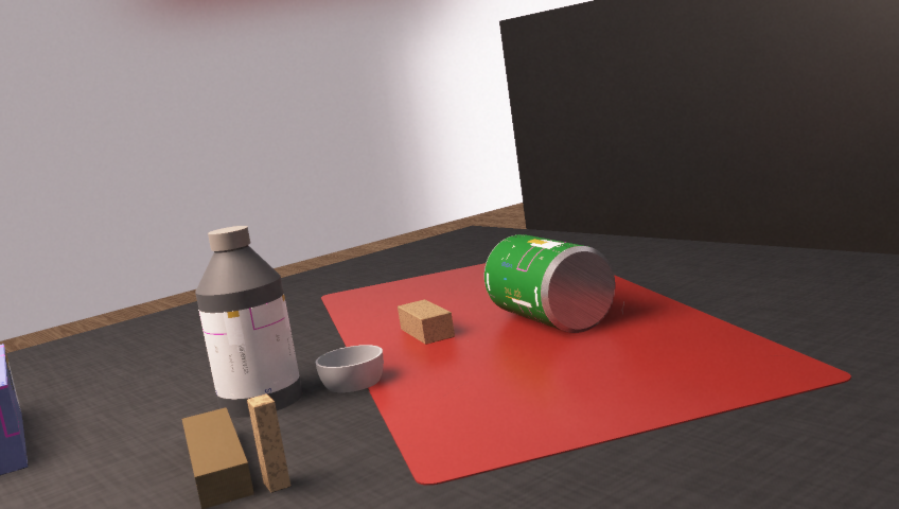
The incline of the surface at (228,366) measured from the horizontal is 90 deg.
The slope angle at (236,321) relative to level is 90 deg.
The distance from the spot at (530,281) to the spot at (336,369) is 18 centimetres.
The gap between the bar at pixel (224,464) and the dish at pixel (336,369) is 8 centimetres.
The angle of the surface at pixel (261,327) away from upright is 0 deg.
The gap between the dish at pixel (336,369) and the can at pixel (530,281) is 13 centimetres.
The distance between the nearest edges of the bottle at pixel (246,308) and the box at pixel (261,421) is 13 centimetres.
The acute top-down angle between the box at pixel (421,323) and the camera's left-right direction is 68 deg.
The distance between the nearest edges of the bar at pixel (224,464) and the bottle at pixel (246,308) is 3 centimetres.
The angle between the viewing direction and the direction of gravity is 79 deg.
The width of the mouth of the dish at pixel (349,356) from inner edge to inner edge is 5 centimetres.
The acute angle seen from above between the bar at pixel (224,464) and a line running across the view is 69 deg.
